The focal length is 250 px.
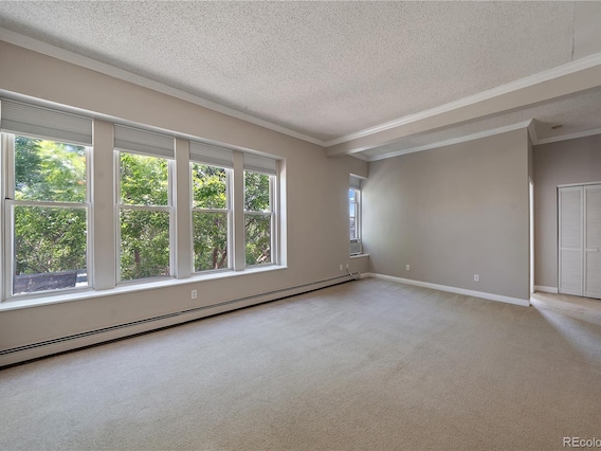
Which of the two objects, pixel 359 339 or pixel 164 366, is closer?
pixel 164 366

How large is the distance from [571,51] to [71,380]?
17.5ft

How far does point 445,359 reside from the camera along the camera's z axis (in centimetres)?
241

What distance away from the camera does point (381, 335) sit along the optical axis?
294 cm

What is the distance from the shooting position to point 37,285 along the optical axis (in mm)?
2448

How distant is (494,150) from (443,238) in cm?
174

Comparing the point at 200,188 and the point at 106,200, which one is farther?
the point at 200,188

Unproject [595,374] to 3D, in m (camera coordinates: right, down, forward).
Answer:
(2.46, 1.24, 2.20)

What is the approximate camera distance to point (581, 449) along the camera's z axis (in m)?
1.47

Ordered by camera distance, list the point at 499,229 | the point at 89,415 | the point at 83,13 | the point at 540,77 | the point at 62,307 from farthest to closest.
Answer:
1. the point at 499,229
2. the point at 540,77
3. the point at 62,307
4. the point at 83,13
5. the point at 89,415

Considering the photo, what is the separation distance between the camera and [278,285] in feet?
14.2

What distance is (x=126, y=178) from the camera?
298 cm

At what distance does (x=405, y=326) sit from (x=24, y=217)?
4.29 metres

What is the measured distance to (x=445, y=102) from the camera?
3495 mm

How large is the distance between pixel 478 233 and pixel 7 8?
6390mm

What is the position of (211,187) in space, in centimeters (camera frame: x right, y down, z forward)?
(-136, -56, 377)

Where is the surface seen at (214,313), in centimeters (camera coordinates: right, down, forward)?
(-121, 123, 350)

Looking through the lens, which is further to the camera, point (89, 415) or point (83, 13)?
point (83, 13)

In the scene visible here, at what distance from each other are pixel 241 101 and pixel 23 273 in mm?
3056

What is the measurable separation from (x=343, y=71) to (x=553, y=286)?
18.5 ft

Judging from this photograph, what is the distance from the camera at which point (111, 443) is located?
1422 millimetres

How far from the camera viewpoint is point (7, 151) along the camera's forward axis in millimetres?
2310

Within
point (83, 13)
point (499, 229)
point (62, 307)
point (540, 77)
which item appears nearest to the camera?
point (83, 13)
